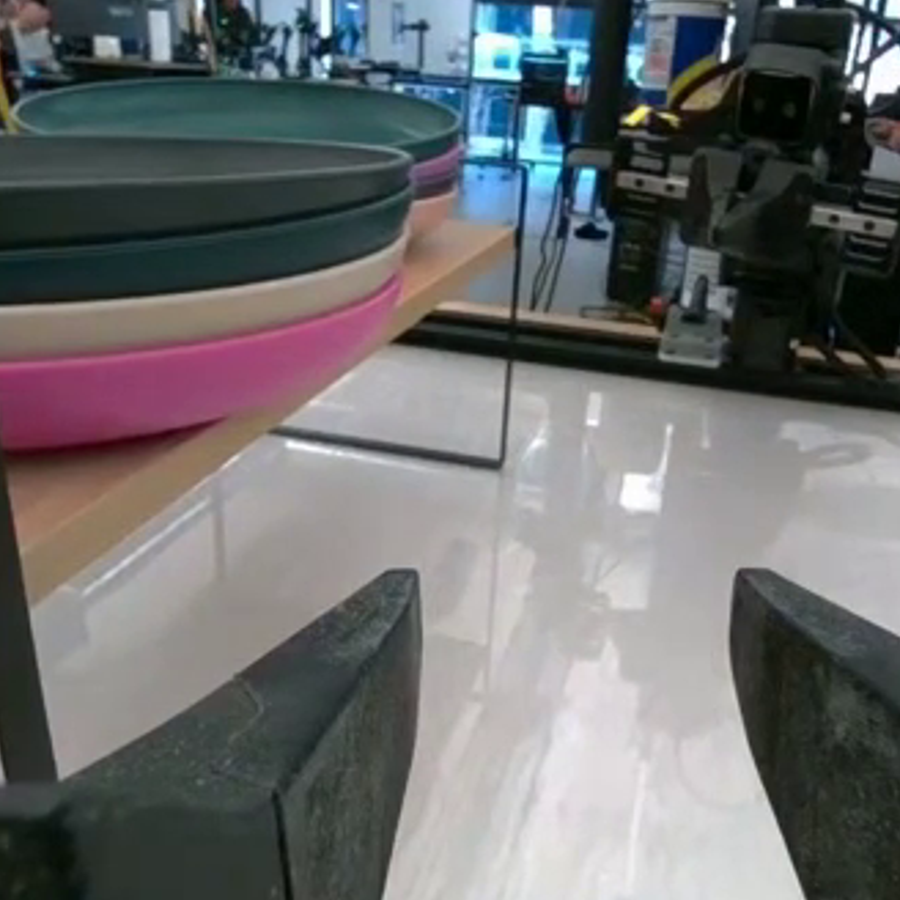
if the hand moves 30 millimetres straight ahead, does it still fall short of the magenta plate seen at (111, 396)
Yes
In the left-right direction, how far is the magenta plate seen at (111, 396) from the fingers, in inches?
Left: 3.6 inches
